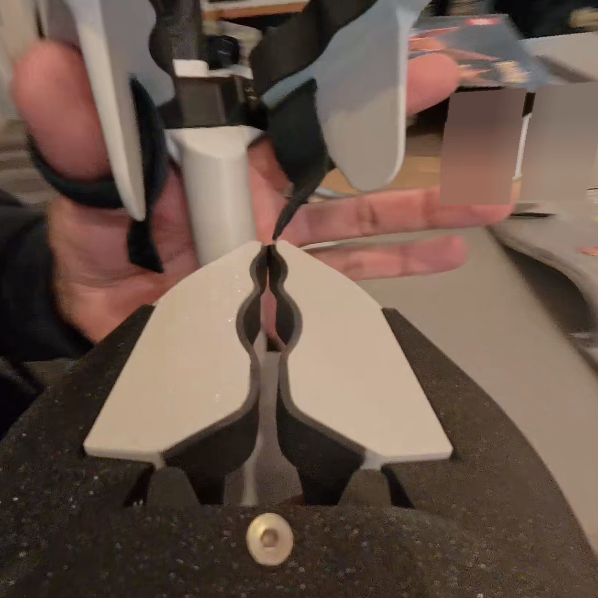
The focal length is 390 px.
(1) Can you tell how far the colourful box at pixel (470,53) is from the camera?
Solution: 39.7 cm
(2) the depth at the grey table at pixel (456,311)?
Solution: 26.4 cm
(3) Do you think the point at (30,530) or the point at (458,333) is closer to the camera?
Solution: The point at (30,530)
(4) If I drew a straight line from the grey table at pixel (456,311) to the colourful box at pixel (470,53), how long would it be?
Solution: 30.4 cm
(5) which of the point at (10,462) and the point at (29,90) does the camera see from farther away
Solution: The point at (29,90)
